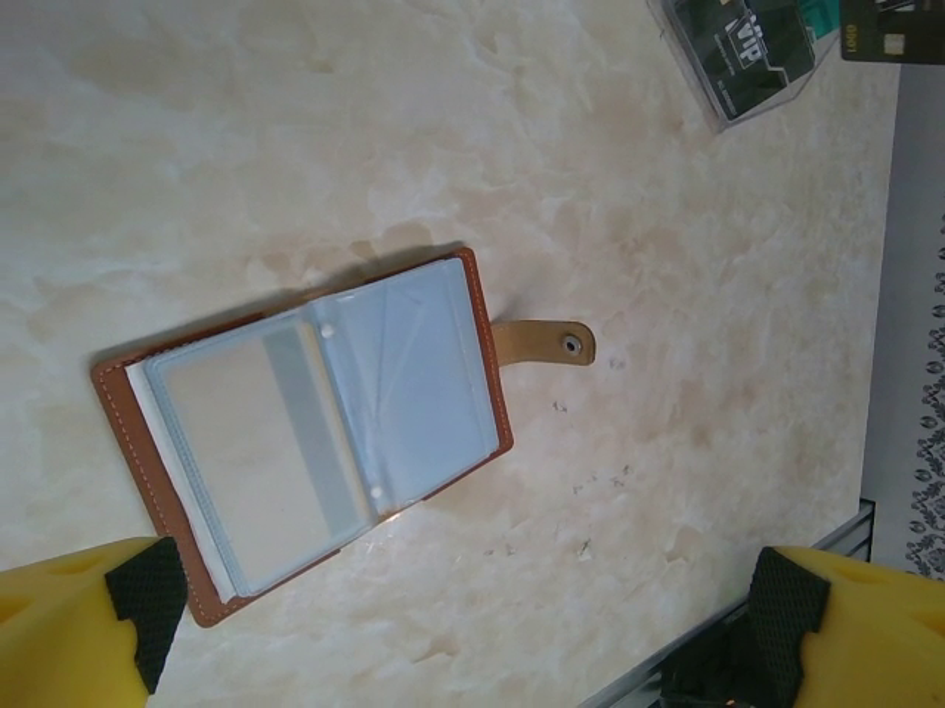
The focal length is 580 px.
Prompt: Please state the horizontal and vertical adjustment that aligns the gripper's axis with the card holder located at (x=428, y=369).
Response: left: 17 millimetres; down: 42 millimetres

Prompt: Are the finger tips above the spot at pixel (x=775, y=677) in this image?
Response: yes

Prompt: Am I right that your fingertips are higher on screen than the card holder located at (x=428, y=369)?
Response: no

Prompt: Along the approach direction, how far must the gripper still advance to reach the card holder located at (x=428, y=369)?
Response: 154 millimetres

